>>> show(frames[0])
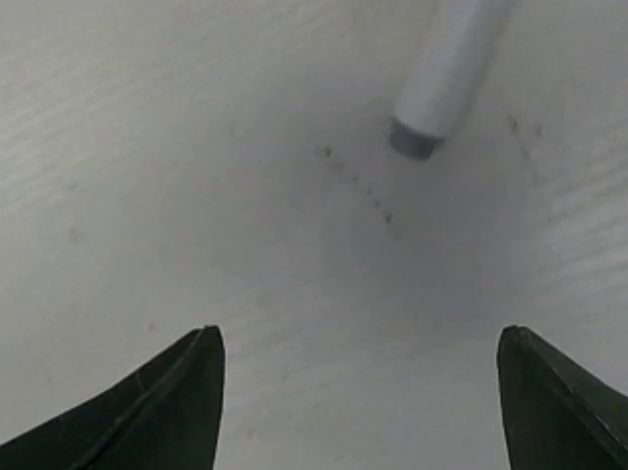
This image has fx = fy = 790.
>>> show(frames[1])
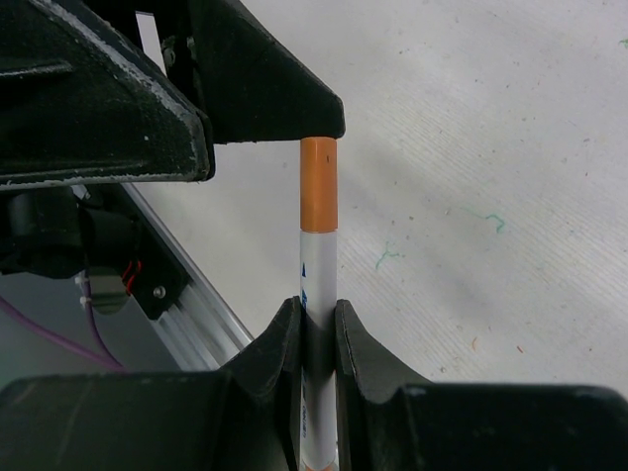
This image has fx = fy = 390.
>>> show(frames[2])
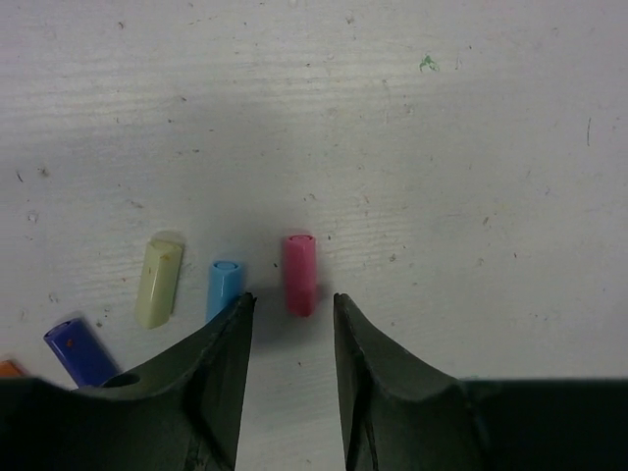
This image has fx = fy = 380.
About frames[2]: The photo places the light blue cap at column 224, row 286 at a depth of 143 millimeters.
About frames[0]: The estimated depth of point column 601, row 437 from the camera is 88 millimeters.
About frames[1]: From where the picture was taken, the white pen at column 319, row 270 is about 127 millimeters away.
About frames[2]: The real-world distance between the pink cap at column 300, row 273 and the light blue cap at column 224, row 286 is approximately 29 millimeters.
